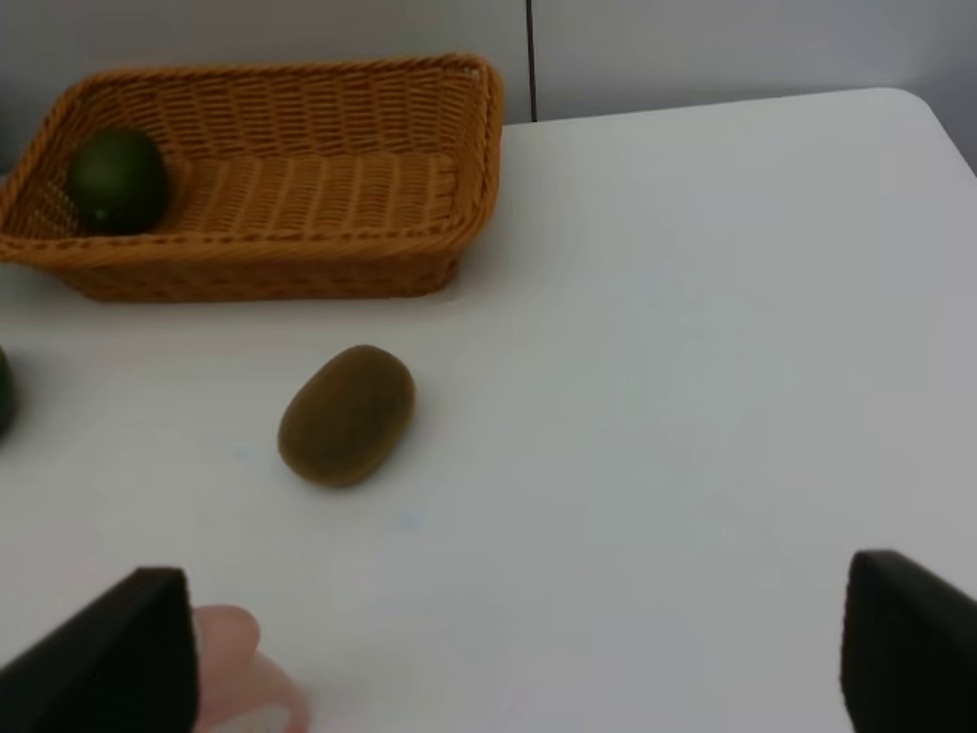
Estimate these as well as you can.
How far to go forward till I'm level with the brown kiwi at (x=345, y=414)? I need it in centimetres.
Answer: 31.4 centimetres
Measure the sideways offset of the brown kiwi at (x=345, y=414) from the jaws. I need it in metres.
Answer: left 0.065 metres
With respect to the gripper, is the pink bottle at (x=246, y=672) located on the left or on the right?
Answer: left
